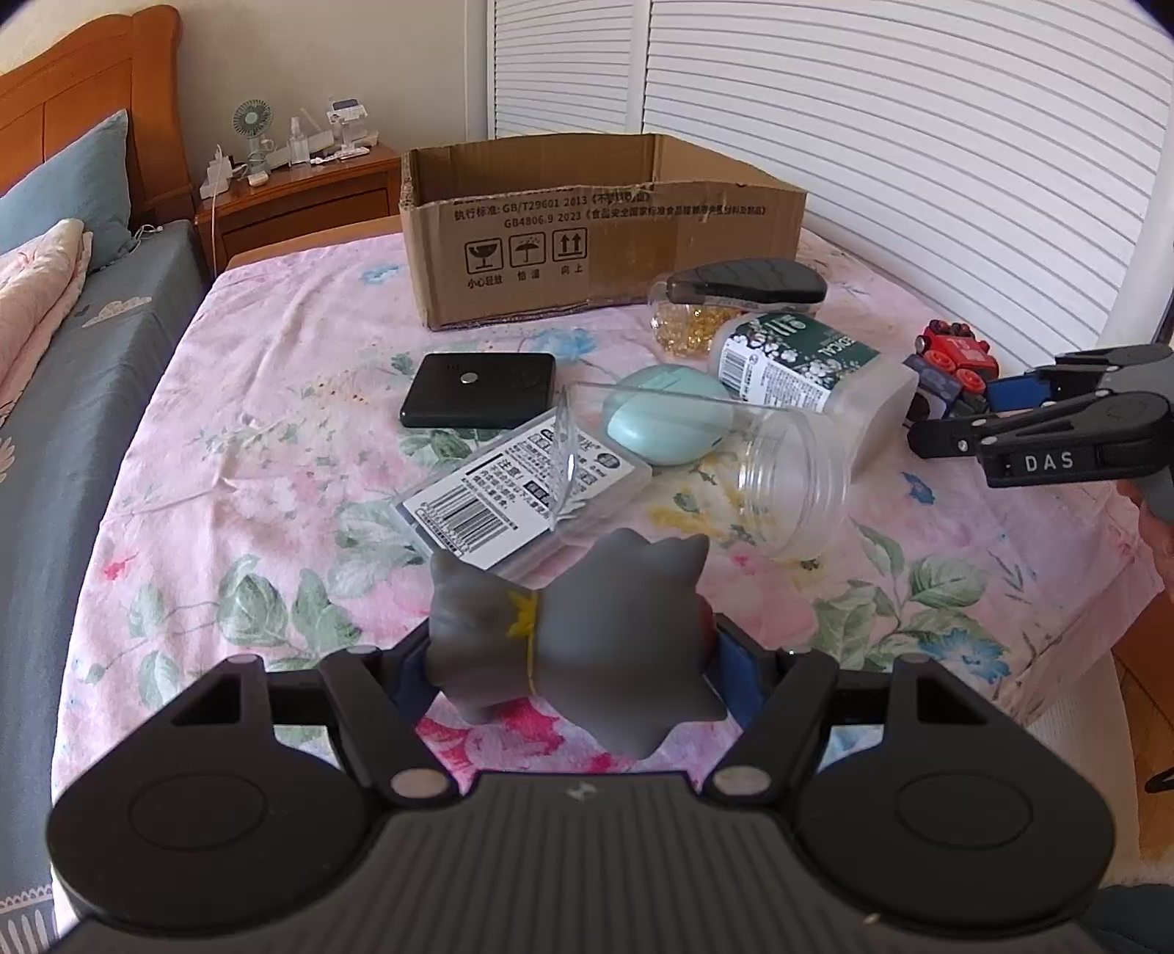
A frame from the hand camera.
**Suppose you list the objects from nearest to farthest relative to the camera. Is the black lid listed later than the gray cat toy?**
Yes.

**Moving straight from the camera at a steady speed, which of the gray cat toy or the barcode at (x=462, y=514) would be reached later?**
The barcode.

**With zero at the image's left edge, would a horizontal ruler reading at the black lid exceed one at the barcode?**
Yes.

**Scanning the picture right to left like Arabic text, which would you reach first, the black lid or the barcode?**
The black lid.

